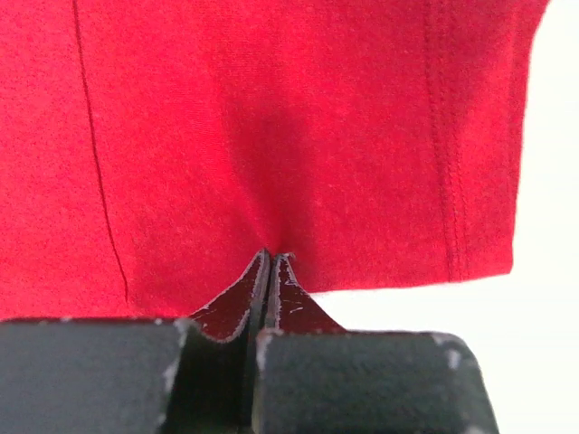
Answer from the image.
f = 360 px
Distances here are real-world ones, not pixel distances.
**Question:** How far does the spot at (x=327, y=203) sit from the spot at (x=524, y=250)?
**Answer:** 86mm

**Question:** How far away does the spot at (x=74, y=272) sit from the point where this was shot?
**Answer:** 161mm

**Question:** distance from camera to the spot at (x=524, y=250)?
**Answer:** 147mm

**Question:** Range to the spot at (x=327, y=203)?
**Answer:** 142mm

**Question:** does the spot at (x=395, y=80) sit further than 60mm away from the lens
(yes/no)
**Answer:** yes

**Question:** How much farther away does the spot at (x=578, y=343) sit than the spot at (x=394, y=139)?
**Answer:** 36mm

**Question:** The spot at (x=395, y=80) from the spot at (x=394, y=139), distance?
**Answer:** 21mm

